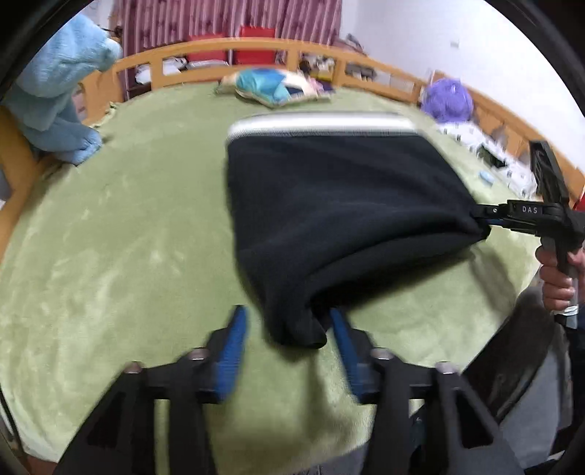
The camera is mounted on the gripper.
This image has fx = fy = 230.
If I'm looking through this camera, how far away is the purple plush at (448, 99)?
It's roughly 884mm from the lens.
Depth order question: does the green blanket at (110, 256) come after the folded colourful cloth at (271, 86) going away from the camera? (Y/N)
N.
Need depth of the white waistband at (322, 122) from the camera.
It's 272mm away.
